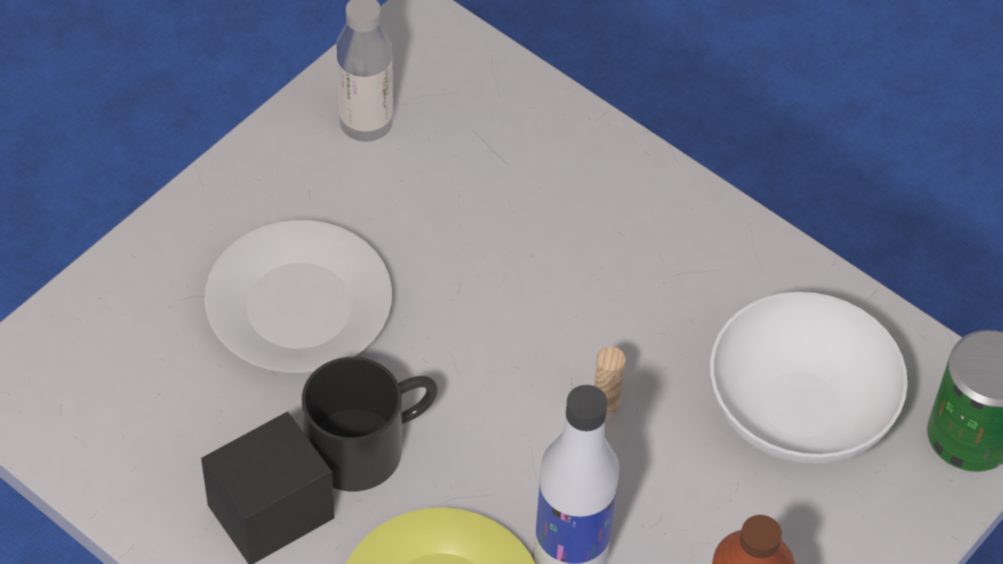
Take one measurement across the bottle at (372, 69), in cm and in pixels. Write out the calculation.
Physical size ~ 4.8 cm
Opposite edges: (338, 71), (392, 69)
Size in pixels = sqrt((392 - 338)**2 + (71 - 69)**2) = 54 px
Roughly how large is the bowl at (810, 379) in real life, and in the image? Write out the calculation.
Physical size ~ 16.4 cm
Opposite edges: (711, 359), (905, 398)
Size in pixels = sqrt((905 - 711)**2 + (398 - 359)**2) = 198 px
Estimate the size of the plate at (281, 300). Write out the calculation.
Physical size ~ 16.0 cm
Opposite edges: (211, 327), (383, 263)
Size in pixels = sqrt((383 - 211)**2 + (327 - 263)**2) = 184 px
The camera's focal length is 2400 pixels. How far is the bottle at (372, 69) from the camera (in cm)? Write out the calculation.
Distance = focal length * physical size / size in pixels = 2400 * 4.8 / 54 = 213.3 cm
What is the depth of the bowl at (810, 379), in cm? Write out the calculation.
Distance = focal length * physical size / size in pixels = 2400 * 16.4 / 198 = 198.8 cm
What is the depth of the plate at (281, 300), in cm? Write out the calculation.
Distance = focal length * physical size / size in pixels = 2400 * 16.0 / 184 = 208.7 cm
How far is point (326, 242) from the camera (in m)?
2.10
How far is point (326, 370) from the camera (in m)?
1.96
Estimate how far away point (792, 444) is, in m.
2.01
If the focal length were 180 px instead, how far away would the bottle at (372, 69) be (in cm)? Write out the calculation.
Distance = focal length * physical size / size in pixels = 180 * 4.8 / 54 = 16.0 cm
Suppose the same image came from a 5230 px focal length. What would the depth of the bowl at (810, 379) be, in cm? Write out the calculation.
Distance = focal length * physical size / size in pixels = 5230 * 16.4 / 198 = 433.2 cm
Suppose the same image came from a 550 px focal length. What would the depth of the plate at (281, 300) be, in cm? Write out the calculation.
Distance = focal length * physical size / size in pixels = 550 * 16.0 / 184 = 47.8 cm
